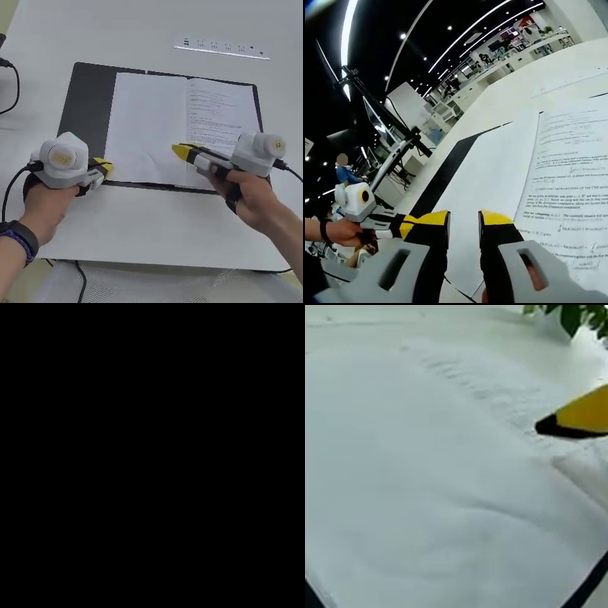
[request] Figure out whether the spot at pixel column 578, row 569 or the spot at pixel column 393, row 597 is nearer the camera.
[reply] the spot at pixel column 393, row 597
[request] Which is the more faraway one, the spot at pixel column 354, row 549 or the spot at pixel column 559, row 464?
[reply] the spot at pixel column 559, row 464
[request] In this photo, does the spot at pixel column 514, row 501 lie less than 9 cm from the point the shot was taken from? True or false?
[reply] false
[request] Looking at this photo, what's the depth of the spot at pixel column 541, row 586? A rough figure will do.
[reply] 15 cm
